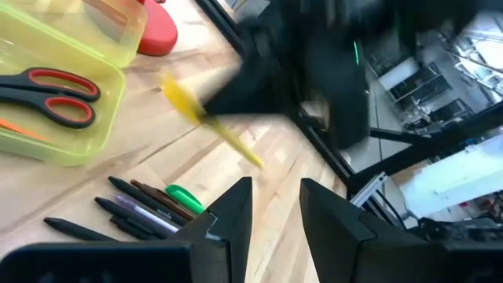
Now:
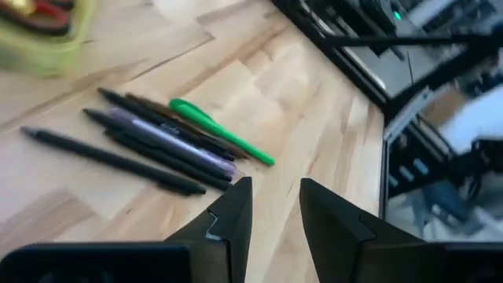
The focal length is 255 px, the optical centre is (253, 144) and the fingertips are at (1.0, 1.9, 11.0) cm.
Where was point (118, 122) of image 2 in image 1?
[122, 209]
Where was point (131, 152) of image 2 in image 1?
[131, 238]
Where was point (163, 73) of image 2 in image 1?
[163, 157]
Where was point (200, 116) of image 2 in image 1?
[190, 200]
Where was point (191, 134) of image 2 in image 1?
[181, 218]
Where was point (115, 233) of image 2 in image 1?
out of view
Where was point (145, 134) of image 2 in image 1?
[144, 220]
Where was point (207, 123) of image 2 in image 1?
[196, 206]
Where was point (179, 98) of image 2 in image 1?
[175, 184]
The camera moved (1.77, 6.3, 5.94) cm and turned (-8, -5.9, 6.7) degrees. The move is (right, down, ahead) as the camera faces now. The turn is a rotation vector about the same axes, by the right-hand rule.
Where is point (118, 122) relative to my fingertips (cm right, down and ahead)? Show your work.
Same point in image 1: (122, 209)
Lens distortion: small
Corrected for the turn = (122, 209) rotated by (8, 5.9, -6.7) degrees = (162, 182)
Shift in y = 182 - 122 = 60 px
Pixels from centre = 182 - 144 = 38 px
Depth = (focal length * move down - pixels from centre * move ahead) / shift = (255 * 6.3 - 38 * 5.94) / 60 = (1606.5 - 225.72) / 60 = 1380.78 / 60 = 23.0 cm
Right of the camera = (x - centre x) * depth / focal length = (118 - 253) * 23.0 / 255 = -12.2 cm
Down from the camera = (y - centre y) * depth / focal length = (122 - 144) * 23.0 / 255 = -2.0 cm
Offset = (right, down, depth) - fingertips = (-12.2, -2.0, 23.0) - (1.0, 1.9, 11.0) = (-13.2, -3.9, 12.0) cm
Would the fingertips close on that exact spot? no
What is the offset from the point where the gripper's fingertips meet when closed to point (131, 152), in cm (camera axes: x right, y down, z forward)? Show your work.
Same point in image 1: (131, 238)
Lens distortion: small
Corrected for the turn = (131, 238) rotated by (8, 5.9, -6.7) degrees = (175, 207)
Shift in y = 207 - 152 = 55 px
Pixels from centre = 207 - 144 = 63 px
Depth = (focal length * move down - pixels from centre * move ahead) / shift = (255 * 6.3 - 63 * 5.94) / 55 = (1606.5 - 374.22) / 55 = 1232.28 / 55 = 22.4 cm
Right of the camera = (x - centre x) * depth / focal length = (131 - 253) * 22.4 / 255 = -10.7 cm
Down from the camera = (y - centre y) * depth / focal length = (152 - 144) * 22.4 / 255 = 0.7 cm
Offset = (right, down, depth) - fingertips = (-10.7, 0.7, 22.4) - (1.0, 1.9, 11.0) = (-11.7, -1.2, 11.4) cm
Would the fingertips close on that exact spot? no
